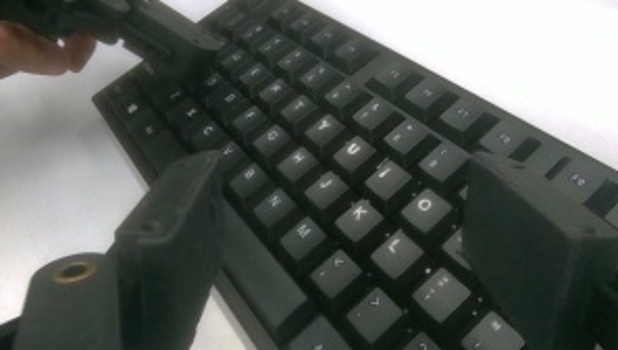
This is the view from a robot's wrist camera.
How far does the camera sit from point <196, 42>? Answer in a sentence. Point <196, 42> sits 21.3 centimetres from the camera.
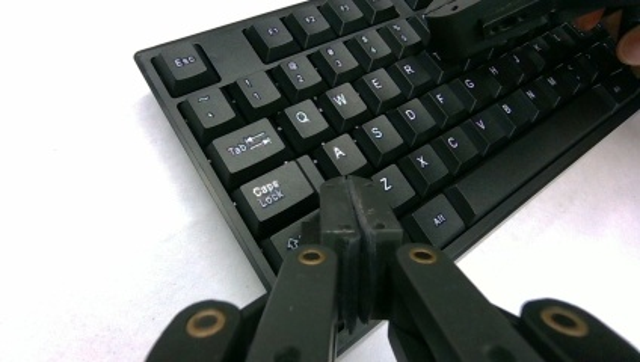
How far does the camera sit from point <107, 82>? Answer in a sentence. Point <107, 82> sits 13.4 centimetres from the camera.
